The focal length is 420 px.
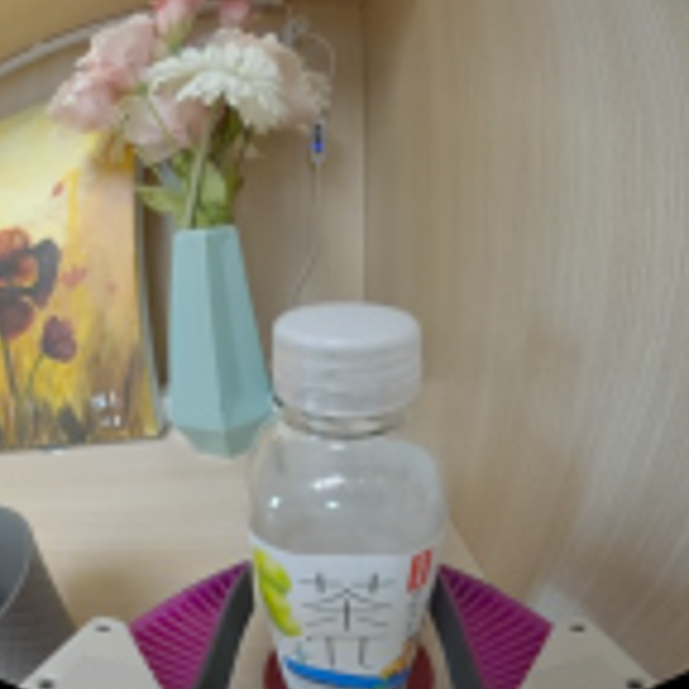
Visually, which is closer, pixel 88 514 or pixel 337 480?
pixel 337 480

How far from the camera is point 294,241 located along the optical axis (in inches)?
18.14

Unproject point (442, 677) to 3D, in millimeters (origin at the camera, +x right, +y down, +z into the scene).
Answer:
(54, 172, 163)

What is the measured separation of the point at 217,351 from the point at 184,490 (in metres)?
0.122

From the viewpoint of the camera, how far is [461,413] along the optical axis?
0.869 ft

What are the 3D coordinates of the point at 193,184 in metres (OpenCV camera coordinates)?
(-0.113, -0.127, 0.291)

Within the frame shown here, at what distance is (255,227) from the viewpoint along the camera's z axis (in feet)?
1.464

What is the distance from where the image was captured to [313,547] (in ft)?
0.337

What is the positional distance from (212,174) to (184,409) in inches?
7.64

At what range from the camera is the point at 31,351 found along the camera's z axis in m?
0.342

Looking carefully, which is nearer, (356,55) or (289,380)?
(289,380)

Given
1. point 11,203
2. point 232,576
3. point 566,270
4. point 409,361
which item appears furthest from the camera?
point 11,203

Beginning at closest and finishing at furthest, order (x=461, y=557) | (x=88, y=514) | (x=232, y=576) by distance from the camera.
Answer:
(x=232, y=576) < (x=461, y=557) < (x=88, y=514)

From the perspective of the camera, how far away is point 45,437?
353mm

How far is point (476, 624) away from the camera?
0.097 m

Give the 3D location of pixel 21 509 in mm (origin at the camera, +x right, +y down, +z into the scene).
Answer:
(-296, 137, 271)

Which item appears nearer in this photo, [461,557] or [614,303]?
[614,303]

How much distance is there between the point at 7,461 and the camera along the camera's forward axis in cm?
33.8

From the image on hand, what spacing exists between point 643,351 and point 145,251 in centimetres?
43.2

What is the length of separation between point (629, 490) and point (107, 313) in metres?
0.418

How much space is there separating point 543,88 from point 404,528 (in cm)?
19.2

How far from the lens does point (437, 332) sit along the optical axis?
0.298 m

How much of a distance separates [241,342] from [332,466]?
0.245 meters
